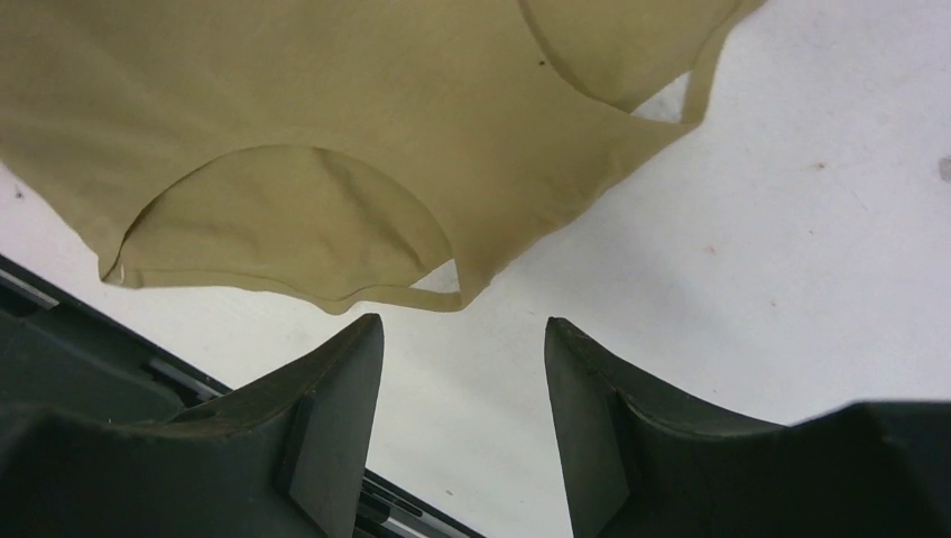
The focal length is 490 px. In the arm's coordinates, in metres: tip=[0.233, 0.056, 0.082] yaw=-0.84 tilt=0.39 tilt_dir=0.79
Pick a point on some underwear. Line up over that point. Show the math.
Underwear: pixel (298, 148)
Going straight down, the gripper lands at: (468, 230)
Offset right in the picture ≈ -0.070 m
Offset up in the picture ≈ 0.036 m
Picture right, in the arm's axes = (cos(yaw), sin(yaw)) = (cos(-0.84), sin(-0.84)) = (0.667, -0.745)
Picture up, in the arm's axes = (-sin(yaw), cos(yaw)) = (0.745, 0.667)
Move = offset right × picture right + offset up × picture up = -0.070 × (0.667, -0.745) + 0.036 × (0.745, 0.667) = (-0.020, 0.076) m
Target = tip + move = (0.233, 0.056) + (-0.020, 0.076) = (0.213, 0.132) m
Distance to move = √((-0.020)² + 0.076²) = 0.079 m
Lined up already (within 0.02 m)? 0.079 ≥ 0.02, so no
